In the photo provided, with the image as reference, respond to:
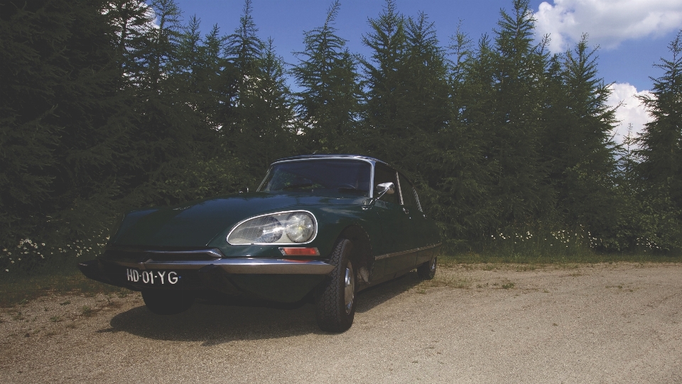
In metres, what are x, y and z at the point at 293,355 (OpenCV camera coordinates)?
(-0.33, 1.13, 3.37)

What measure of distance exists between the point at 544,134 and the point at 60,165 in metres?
14.3

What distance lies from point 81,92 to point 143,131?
3.32 meters

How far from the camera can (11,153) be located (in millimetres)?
7859

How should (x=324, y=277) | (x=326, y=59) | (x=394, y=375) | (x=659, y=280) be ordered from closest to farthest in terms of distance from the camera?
(x=394, y=375), (x=324, y=277), (x=659, y=280), (x=326, y=59)

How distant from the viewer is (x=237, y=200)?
436 cm

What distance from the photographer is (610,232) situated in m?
16.2

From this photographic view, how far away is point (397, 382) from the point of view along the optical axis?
2873 mm

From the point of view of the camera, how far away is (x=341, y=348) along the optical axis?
355cm

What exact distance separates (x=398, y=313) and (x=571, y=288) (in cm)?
313

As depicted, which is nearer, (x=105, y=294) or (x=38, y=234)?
(x=105, y=294)

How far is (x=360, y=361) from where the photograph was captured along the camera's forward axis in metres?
3.25

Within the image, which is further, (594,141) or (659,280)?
(594,141)

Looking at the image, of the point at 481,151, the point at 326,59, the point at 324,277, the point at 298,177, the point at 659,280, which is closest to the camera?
the point at 324,277

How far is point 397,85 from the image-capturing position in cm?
1389

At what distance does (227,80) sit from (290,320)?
14.7m

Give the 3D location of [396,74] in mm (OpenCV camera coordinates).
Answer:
(1564, -3341, 13852)

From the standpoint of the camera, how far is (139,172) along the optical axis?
42.5 ft

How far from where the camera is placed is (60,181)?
9.77m

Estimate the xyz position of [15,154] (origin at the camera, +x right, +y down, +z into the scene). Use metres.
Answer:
(-5.33, -0.61, 8.00)

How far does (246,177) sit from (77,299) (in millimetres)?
8027

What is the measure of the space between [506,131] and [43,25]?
37.4 ft

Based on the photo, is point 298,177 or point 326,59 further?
point 326,59
